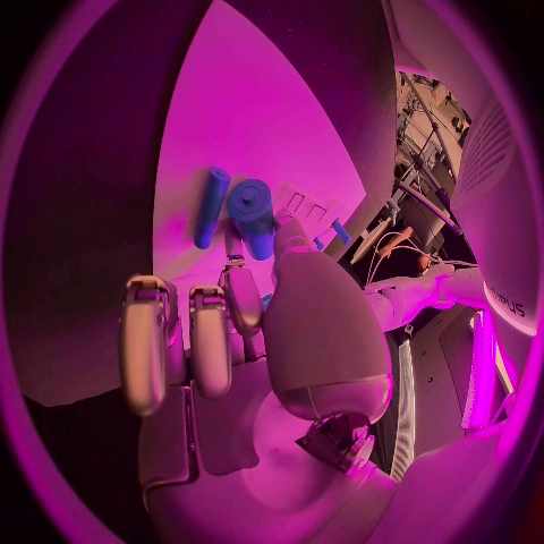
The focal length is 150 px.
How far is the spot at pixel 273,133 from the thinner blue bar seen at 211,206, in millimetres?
63 millimetres
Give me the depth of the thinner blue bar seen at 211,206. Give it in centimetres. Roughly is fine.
9 centimetres
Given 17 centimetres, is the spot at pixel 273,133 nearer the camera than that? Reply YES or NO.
YES
